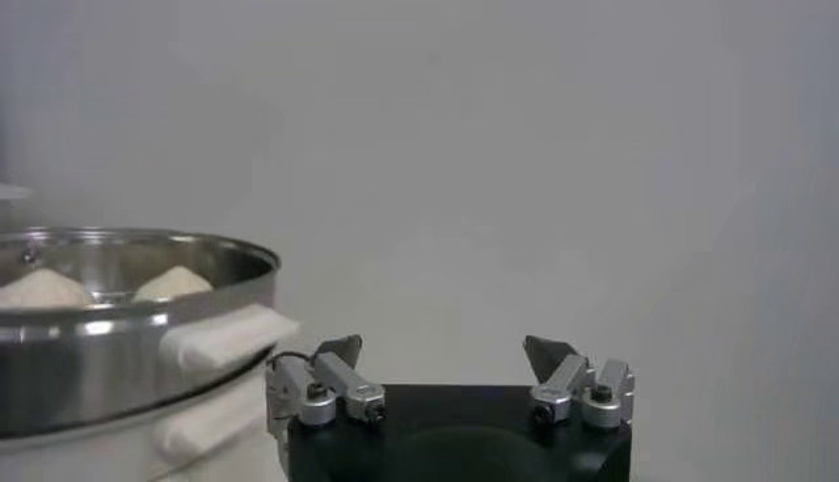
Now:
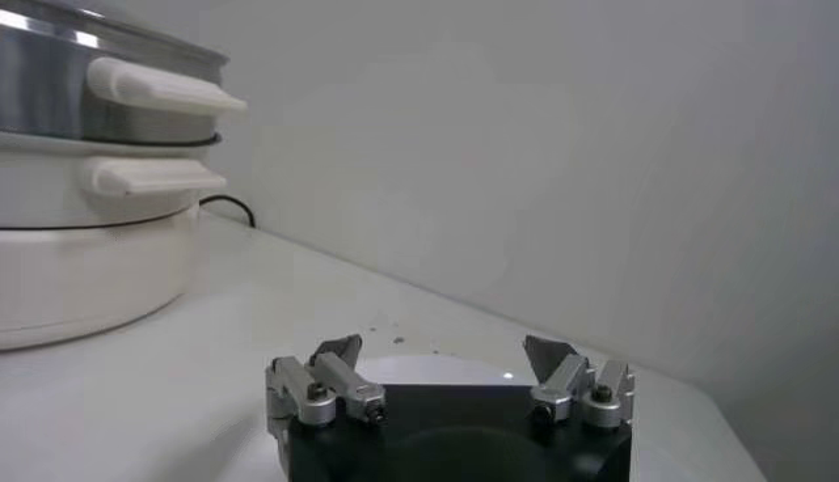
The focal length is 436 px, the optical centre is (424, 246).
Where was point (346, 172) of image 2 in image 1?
[400, 316]
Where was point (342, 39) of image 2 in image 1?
[382, 193]
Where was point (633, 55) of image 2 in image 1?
[677, 182]
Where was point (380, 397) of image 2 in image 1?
on the gripper
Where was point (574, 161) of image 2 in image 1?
[633, 292]
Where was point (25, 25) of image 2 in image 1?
[109, 328]
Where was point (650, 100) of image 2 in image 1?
[705, 224]
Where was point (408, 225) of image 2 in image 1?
[467, 366]
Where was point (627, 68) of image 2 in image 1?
[673, 195]
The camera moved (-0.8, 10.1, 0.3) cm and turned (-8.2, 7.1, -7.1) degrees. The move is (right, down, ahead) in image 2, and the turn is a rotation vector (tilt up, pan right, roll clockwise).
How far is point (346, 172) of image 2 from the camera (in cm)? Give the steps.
Same point in image 1: (400, 316)
Lens distortion: small
Corrected for the turn = (400, 316) rotated by (8.2, -7.1, 7.1) degrees = (341, 247)
Shift in y = 247 - 172 = 75 px
Pixels from centre = 247 - 246 = 1 px
Depth = (focal length · move down - pixels from centre · move ahead) / shift = (436 · 10.1 - 1 · 0.3) / 75 = (4403.6 - 0.3) / 75 = 4403.3 / 75 = 58.7 cm
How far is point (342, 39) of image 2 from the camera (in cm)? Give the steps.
Same point in image 1: (382, 193)
Lens distortion: small
Corrected for the turn = (382, 193) rotated by (8.2, -7.1, 7.1) degrees = (336, 118)
Shift in y = 118 - 39 = 79 px
Pixels from centre = 118 - 246 = -128 px
Depth = (focal length · move down - pixels from centre · move ahead) / shift = (436 · 10.1 - (-128) · 0.3) / 79 = (4403.6 - (-38.4)) / 79 = 4442 / 79 = 56.2 cm
